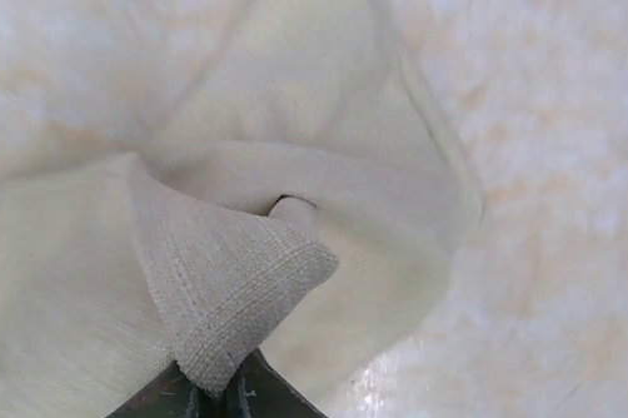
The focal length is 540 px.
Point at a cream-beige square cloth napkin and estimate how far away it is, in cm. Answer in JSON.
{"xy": [264, 234], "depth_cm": 11.5}
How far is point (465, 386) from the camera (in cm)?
29.7
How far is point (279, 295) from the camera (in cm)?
11.1
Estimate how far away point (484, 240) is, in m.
0.300
